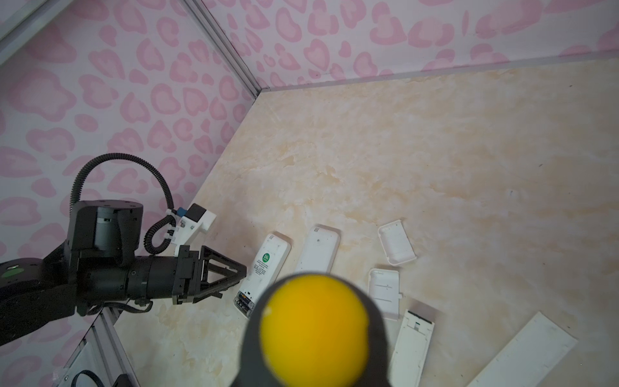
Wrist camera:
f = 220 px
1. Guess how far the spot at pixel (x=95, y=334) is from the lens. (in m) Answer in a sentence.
In camera coordinates, the spot at pixel (x=95, y=334) has a depth of 0.523 m.
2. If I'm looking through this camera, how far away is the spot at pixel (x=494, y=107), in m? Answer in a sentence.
The z-distance from the camera to the spot at pixel (x=494, y=107) is 0.331 m.
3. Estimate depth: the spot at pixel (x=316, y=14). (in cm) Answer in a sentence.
The spot at pixel (x=316, y=14) sits 46.1 cm from the camera.
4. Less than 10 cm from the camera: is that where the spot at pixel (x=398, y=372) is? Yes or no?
no
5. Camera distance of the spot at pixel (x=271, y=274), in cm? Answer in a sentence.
In camera coordinates, the spot at pixel (x=271, y=274) has a depth of 36.0 cm.
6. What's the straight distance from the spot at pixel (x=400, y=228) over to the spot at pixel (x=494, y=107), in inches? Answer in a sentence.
The distance of the spot at pixel (x=400, y=228) from the spot at pixel (x=494, y=107) is about 9.0 in.
